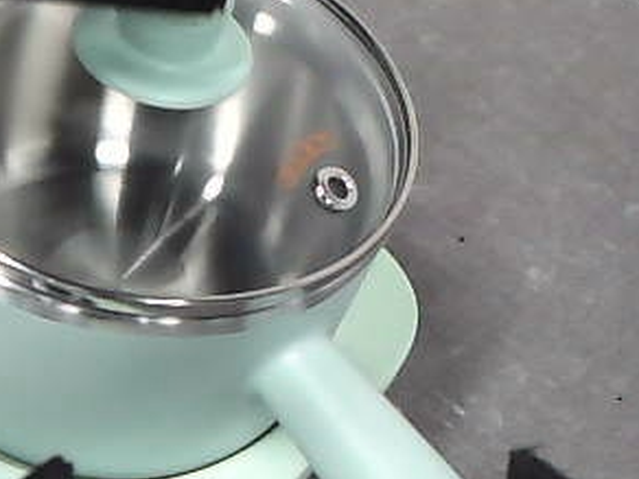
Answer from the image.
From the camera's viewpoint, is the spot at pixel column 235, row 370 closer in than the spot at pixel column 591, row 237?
yes
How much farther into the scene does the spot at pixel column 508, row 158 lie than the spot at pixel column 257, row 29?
roughly 236 millimeters
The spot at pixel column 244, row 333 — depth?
roughly 250 millimeters
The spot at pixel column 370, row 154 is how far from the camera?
roughly 286 millimeters
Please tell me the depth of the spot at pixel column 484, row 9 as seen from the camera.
roughly 626 millimeters
